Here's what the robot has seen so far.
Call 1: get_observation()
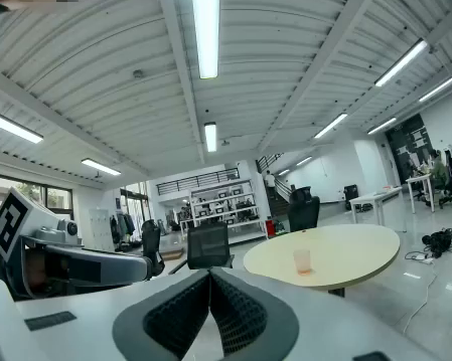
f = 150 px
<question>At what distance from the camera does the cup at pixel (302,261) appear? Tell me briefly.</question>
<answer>Around 0.62 meters.</answer>
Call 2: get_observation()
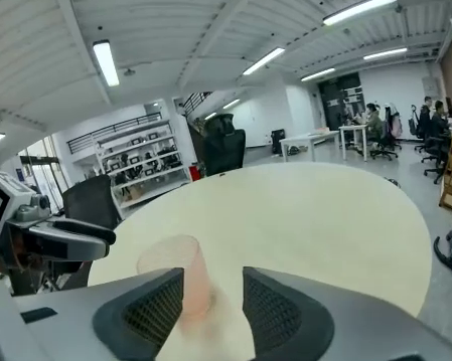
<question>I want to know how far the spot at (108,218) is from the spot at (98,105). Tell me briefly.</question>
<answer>Close to 4.08 meters.</answer>
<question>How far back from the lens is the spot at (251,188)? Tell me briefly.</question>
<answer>Approximately 0.64 meters.</answer>
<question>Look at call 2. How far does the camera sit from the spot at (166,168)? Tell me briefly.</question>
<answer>About 3.97 meters from the camera.</answer>
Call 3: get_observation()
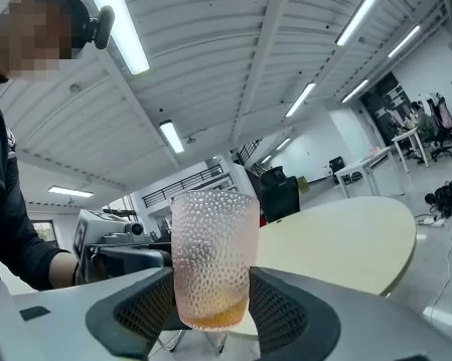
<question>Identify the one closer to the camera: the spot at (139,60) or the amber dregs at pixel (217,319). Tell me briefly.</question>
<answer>The amber dregs at pixel (217,319), it seems.</answer>
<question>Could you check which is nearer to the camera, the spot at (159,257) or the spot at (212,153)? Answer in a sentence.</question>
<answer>It's the spot at (159,257).</answer>
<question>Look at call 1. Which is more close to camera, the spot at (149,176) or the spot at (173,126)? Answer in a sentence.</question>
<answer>The spot at (173,126) sits closer.</answer>
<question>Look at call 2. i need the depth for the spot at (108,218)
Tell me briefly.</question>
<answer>Around 0.80 meters.</answer>
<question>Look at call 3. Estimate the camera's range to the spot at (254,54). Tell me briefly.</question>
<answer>Depth: 2.09 meters.</answer>
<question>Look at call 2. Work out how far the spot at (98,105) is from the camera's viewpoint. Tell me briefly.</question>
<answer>Around 3.04 meters.</answer>
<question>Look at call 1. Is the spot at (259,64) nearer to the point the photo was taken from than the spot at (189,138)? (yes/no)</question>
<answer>Yes.</answer>
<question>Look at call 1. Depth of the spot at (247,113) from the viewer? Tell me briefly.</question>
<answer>3.16 meters, roughly.</answer>
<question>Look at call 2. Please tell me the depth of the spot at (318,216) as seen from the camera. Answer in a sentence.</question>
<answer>The spot at (318,216) sits about 0.34 meters away.</answer>
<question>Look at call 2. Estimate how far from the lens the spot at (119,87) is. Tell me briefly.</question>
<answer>2.80 meters from the camera.</answer>
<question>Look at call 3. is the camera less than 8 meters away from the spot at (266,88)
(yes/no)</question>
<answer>Yes.</answer>
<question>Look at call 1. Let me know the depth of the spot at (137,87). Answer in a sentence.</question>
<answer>The depth is 1.74 meters.</answer>
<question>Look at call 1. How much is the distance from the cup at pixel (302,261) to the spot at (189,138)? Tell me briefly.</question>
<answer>Approximately 3.52 meters.</answer>
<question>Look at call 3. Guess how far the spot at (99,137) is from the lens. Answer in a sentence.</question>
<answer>The depth is 2.11 meters.</answer>
